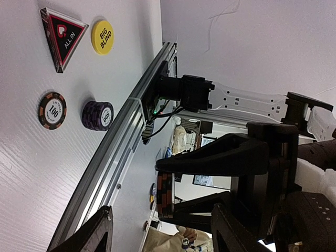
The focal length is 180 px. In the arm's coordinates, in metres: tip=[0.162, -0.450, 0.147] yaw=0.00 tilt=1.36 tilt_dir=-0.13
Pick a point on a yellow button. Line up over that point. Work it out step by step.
Yellow button: at (102, 36)
Going straight down, the gripper lands at: (11, 164)
Gap right in the picture ≈ 0.177 m
Gap up in the picture ≈ 0.077 m
Picture right, in the arm's axes = (cos(yaw), sin(yaw)) = (cos(0.00), sin(0.00)) = (1.000, 0.000)
Picture up, in the arm's axes = (-sin(yaw), cos(yaw)) = (0.000, 1.000)
Move = gap right × picture right + gap up × picture up = 0.177 × (1.000, 0.000) + 0.077 × (0.000, 1.000) = (0.177, 0.077) m
New position = tip + move = (0.162, -0.450) + (0.177, 0.077) = (0.339, -0.373) m
Length of the move = √(0.177² + 0.077²) = 0.193 m
Lined up already (within 0.02 m)? 0.193 ≥ 0.02, so no
